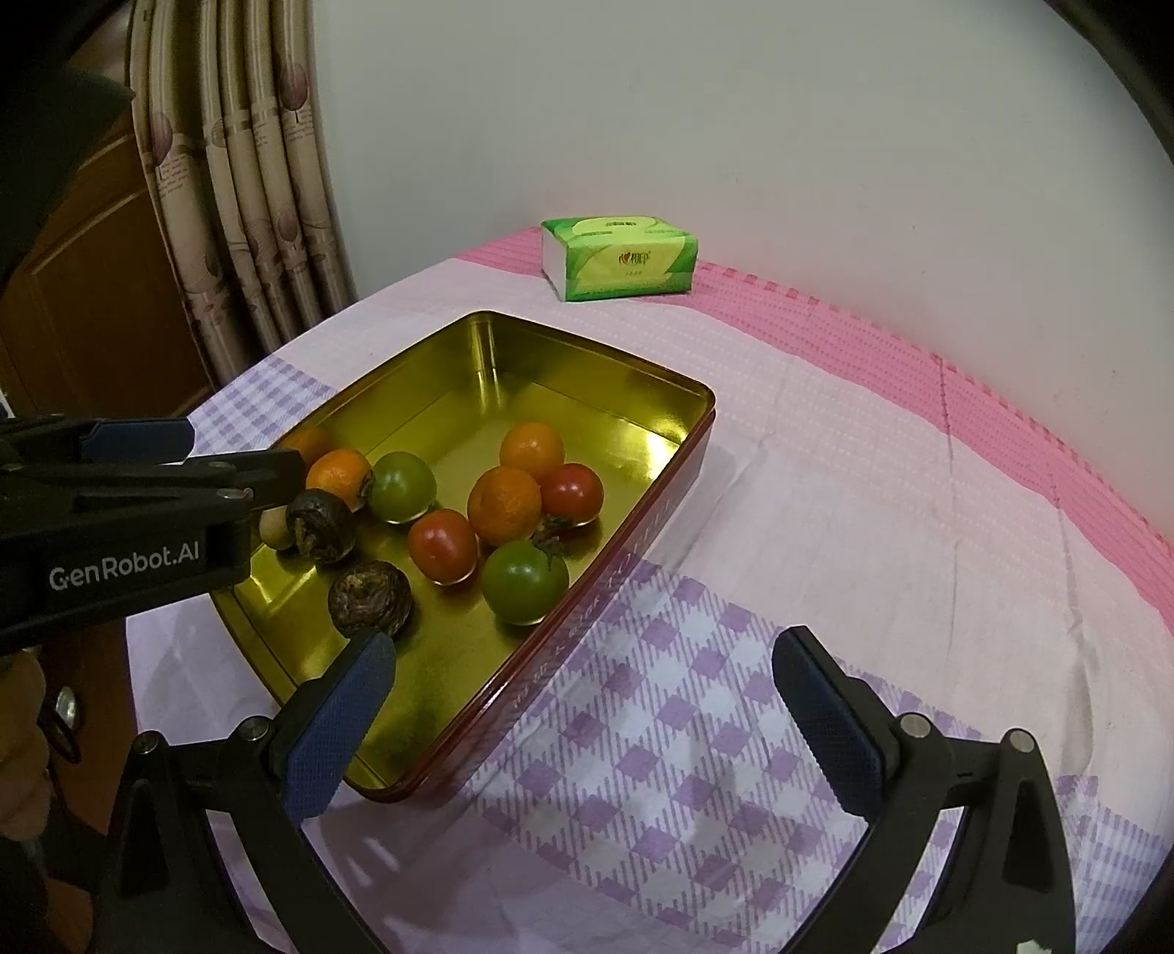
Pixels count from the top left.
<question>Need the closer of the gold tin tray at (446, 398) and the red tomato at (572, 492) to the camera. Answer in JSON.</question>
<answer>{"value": "red tomato"}</answer>
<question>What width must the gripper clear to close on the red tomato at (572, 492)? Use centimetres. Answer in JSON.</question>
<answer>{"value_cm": 3.0}</answer>
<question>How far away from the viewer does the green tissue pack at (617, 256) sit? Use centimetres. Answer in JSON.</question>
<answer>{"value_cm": 36.3}</answer>
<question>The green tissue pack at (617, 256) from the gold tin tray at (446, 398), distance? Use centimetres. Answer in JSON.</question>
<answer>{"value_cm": 20.7}</answer>
